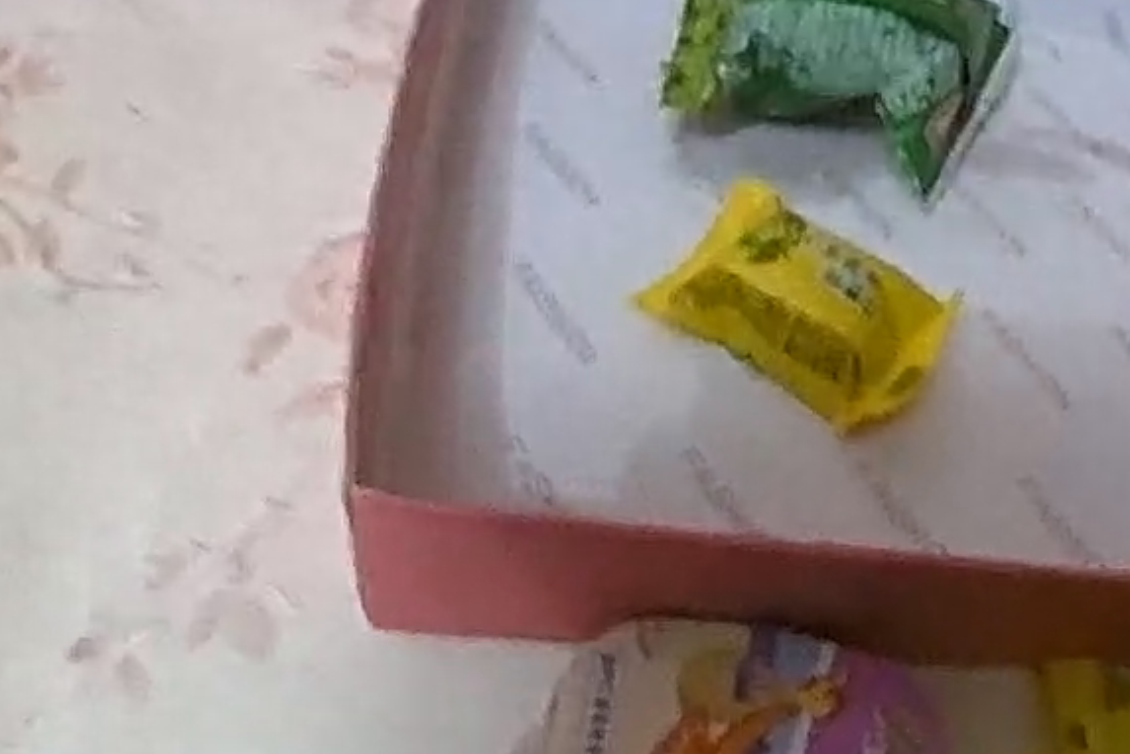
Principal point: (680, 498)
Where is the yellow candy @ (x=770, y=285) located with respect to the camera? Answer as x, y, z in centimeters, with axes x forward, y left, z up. (17.7, -1.9, 3.5)
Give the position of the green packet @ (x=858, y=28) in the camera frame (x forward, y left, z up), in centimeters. (19.7, -3.9, 8.7)
